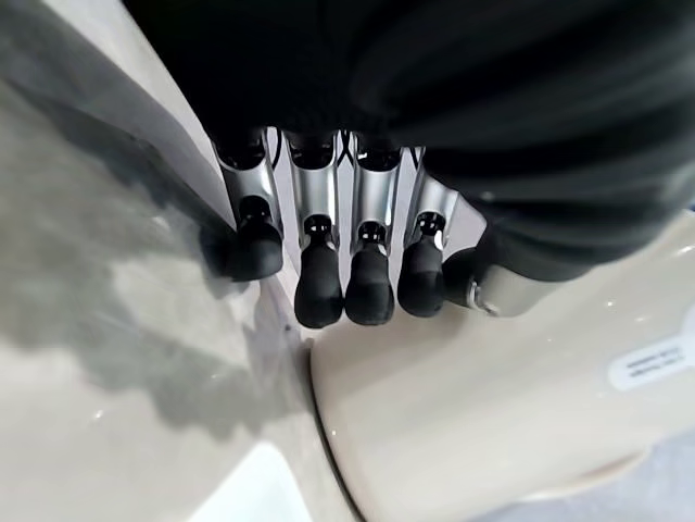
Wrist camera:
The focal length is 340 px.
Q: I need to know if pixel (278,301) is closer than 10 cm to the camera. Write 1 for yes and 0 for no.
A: 0
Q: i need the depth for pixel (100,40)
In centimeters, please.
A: 10.8 cm
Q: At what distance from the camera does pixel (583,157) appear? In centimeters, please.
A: 5.3 cm
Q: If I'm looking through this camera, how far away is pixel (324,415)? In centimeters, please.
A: 17.5 cm
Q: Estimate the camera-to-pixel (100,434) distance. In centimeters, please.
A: 5.5 cm
